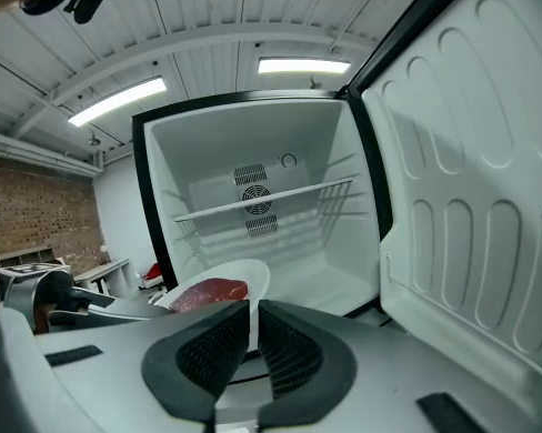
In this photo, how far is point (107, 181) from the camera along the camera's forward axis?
240.2 centimetres

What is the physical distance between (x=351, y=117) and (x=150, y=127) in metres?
0.361

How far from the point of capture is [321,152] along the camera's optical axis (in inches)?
16.05

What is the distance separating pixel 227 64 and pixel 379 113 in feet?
7.669

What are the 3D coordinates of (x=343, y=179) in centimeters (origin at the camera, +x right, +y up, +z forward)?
(15.9, 8.1, 35.2)

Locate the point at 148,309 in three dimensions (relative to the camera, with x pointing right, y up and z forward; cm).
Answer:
(-10.6, -8.2, 11.3)

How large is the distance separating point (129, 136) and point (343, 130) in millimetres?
3596

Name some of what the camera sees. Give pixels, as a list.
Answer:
- wire shelf [271, 199]

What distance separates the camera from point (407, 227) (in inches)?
9.16

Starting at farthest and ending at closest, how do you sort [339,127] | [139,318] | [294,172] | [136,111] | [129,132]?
[129,132], [136,111], [294,172], [339,127], [139,318]

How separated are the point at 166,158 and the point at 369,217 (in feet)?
1.321

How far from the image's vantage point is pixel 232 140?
1.104 ft

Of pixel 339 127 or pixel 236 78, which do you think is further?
pixel 236 78

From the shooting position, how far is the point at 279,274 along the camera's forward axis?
1.577ft

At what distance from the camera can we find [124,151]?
8.061ft

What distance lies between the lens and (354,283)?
1.225 ft

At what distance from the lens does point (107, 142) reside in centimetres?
208.5

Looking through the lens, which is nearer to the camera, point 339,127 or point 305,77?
point 339,127
